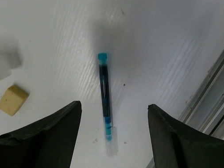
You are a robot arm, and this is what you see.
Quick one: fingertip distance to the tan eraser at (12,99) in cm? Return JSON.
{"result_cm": 13.0}

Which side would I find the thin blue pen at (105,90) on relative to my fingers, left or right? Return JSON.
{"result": "left"}

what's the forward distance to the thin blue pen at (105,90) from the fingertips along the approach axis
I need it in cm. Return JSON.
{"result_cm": 4.0}

